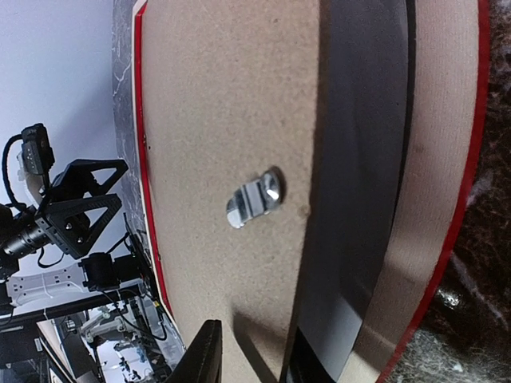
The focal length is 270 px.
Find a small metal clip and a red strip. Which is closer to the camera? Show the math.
Small metal clip: pixel (259, 195), depth ~ 7.2 cm
Red strip: pixel (480, 113), depth ~ 5.2 cm
Depths: 5.2 < 7.2
Closer to the camera: red strip
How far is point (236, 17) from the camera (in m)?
0.074
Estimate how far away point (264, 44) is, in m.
0.062
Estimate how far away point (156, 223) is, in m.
0.333
